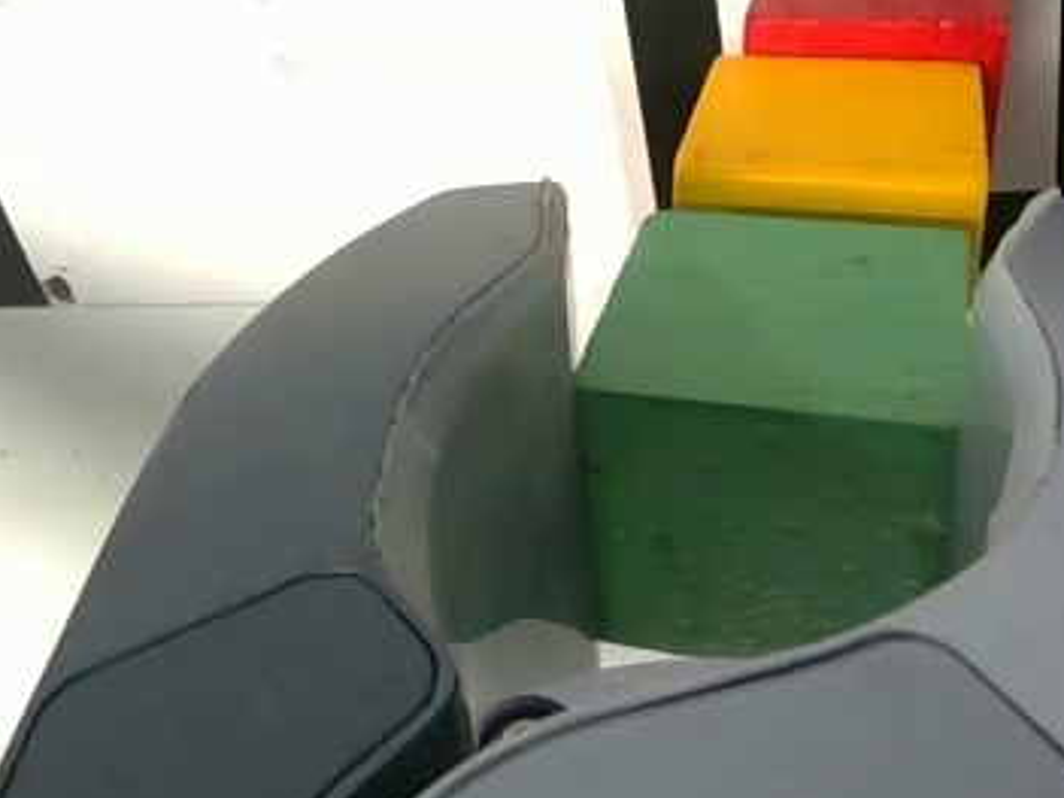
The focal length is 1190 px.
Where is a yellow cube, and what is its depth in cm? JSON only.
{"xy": [795, 135], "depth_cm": 16.2}
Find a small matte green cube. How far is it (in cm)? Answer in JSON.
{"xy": [774, 365], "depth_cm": 12.1}
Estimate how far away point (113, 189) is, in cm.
28.9
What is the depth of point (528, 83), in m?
0.245
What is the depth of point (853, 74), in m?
0.177
